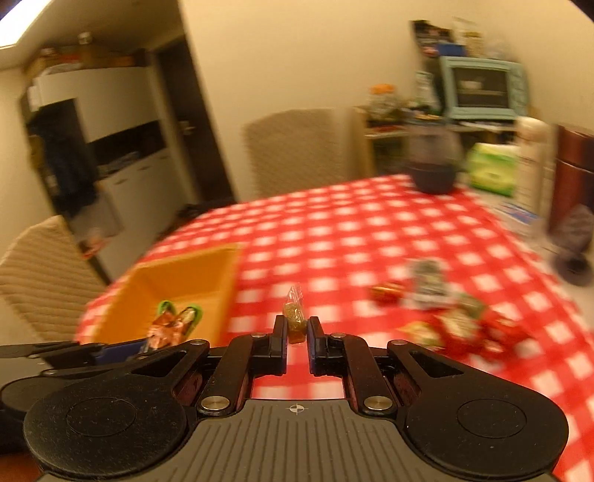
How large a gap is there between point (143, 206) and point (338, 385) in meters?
2.73

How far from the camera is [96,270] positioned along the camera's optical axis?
71.83 inches

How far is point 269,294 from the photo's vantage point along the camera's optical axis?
0.40 metres

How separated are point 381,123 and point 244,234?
93.2 centimetres

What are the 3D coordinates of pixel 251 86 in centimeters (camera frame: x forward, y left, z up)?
(127.2, 23.8, 90.7)

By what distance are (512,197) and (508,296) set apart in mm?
337

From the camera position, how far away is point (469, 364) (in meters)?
0.23

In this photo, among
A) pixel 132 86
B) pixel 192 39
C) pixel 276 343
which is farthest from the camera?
pixel 132 86

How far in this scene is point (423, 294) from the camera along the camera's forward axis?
11.94 inches

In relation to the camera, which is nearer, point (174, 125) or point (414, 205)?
point (414, 205)

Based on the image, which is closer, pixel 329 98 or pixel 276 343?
pixel 276 343

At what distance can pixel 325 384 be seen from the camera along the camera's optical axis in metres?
0.26

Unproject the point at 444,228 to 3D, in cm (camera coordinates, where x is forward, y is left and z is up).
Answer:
(43.2, -25.8, 4.8)

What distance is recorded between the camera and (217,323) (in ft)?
0.92

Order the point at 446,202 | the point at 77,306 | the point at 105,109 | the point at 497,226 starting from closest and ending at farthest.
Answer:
1. the point at 497,226
2. the point at 446,202
3. the point at 77,306
4. the point at 105,109

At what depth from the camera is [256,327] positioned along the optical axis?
13.82 inches

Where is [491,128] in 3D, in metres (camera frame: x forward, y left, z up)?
(0.890, -0.849, 0.558)

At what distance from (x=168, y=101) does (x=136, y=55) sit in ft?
2.53

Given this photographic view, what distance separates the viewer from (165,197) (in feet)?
9.22

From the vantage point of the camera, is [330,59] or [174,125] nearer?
[330,59]

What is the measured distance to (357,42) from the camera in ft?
3.56

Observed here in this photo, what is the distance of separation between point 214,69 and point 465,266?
153.2cm

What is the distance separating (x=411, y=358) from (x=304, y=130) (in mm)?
1263
